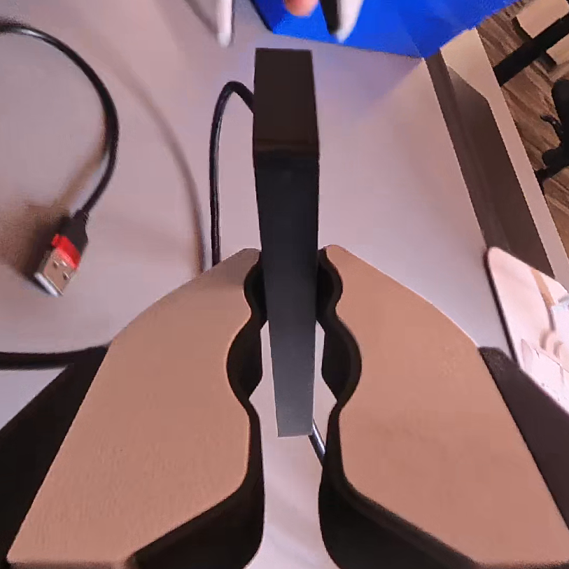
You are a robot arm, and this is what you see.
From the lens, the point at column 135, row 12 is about 31 cm away.
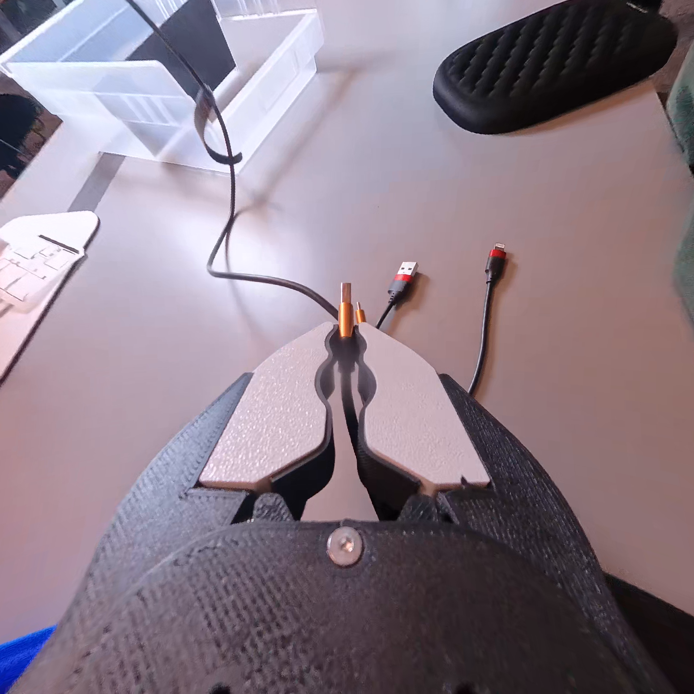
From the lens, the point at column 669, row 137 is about 22 cm away.
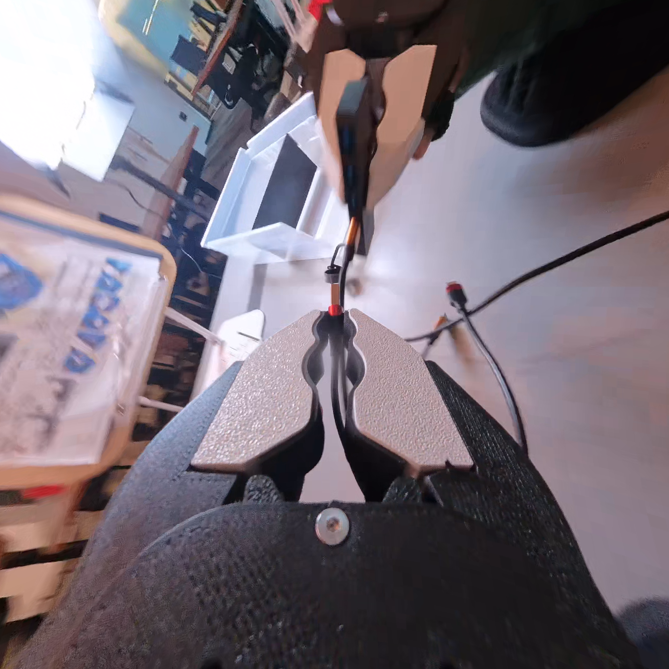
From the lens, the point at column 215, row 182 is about 407 cm away.
